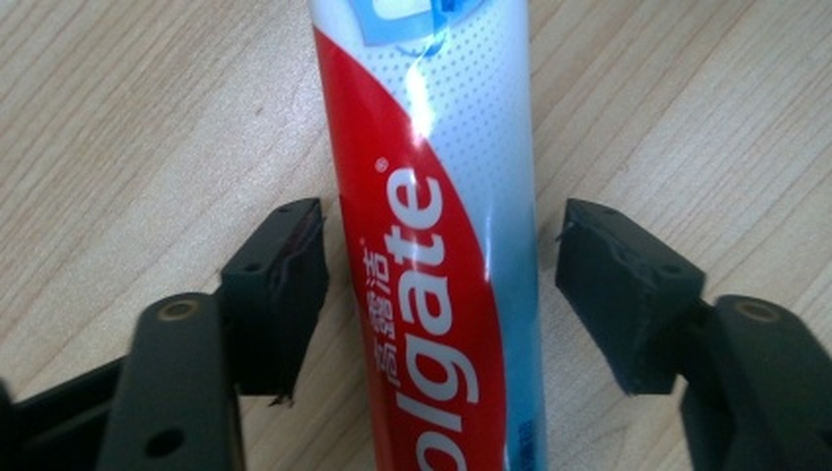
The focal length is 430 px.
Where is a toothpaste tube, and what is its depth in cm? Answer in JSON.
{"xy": [422, 59], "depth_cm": 6.1}
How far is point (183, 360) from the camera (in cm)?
5.8
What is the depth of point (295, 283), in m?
0.075
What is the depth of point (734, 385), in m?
0.056
